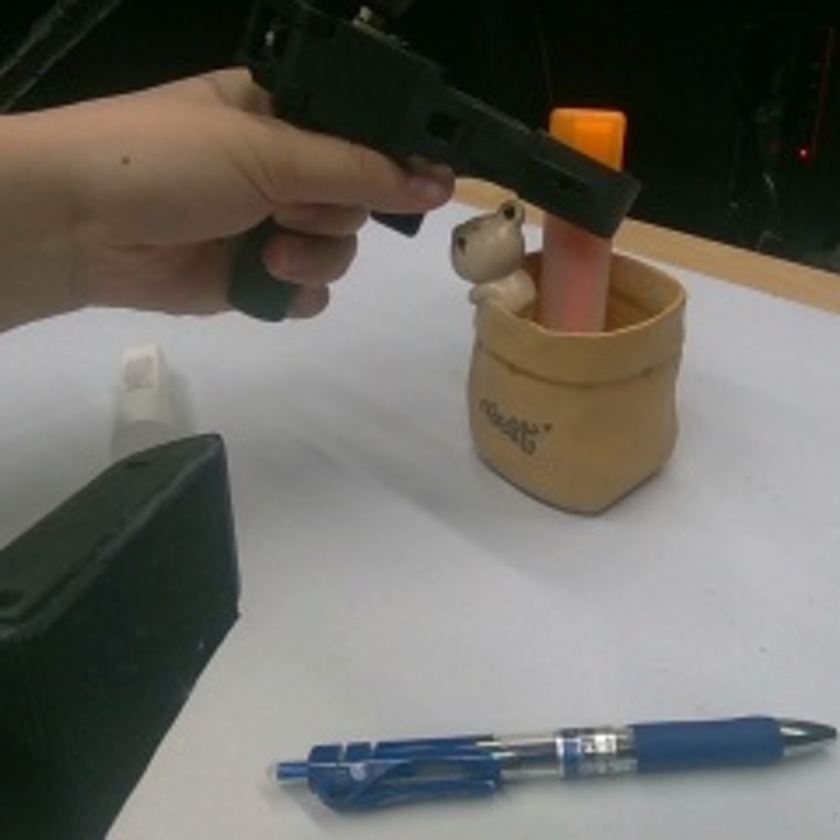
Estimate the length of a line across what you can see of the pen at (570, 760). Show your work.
True span: about 14.5 cm
Endpoints: (281, 781), (830, 742)
Apparent span = sqrt((830 - 281)^2 + (781 - 742)^2) = 550 px
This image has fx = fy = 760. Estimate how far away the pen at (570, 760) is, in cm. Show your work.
Distance = focal length * true span / apparent span = 760 * 14.5 / 550 = 20.0 cm
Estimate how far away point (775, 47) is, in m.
1.856
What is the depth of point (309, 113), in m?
0.232
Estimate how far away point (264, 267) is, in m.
0.272
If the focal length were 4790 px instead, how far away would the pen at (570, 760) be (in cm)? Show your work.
Distance = focal length * true span / apparent span = 4790 * 14.5 / 550 = 126.3 cm
